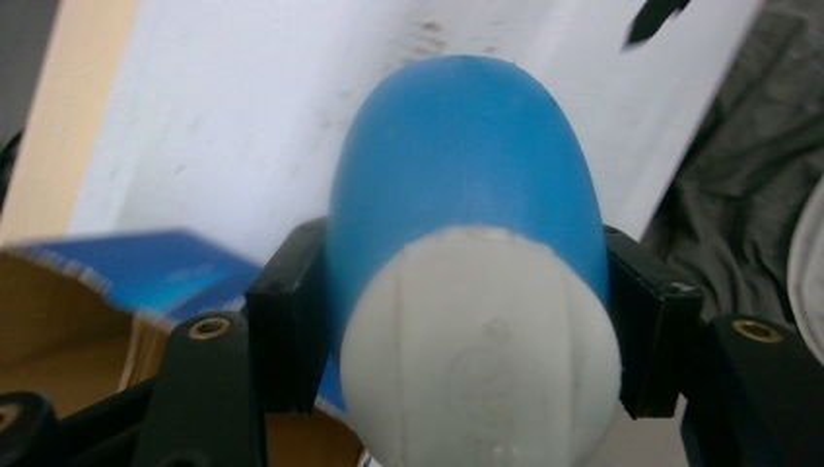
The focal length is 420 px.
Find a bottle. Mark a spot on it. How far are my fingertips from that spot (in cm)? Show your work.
Where the fingertips would meet: pixel (448, 261), depth ≈ 11.4 cm
Bottle: pixel (467, 183), depth ≈ 7.2 cm
Ahead = object depth − fingertip depth = 7.2 − 11.4 = -4.2 cm
Right of the fingertips ≈ 0.0 cm
Down from the fingertips ≈ -1.6 cm
Distance = √(ahead² + right² + down²) = √((-4.2)² + 0.0² + (-1.6)²) = 4.5 cm
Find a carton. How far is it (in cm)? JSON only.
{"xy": [125, 271], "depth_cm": 27.3}
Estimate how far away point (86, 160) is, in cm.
42.3
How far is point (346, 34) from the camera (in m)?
0.37
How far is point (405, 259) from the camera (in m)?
0.06
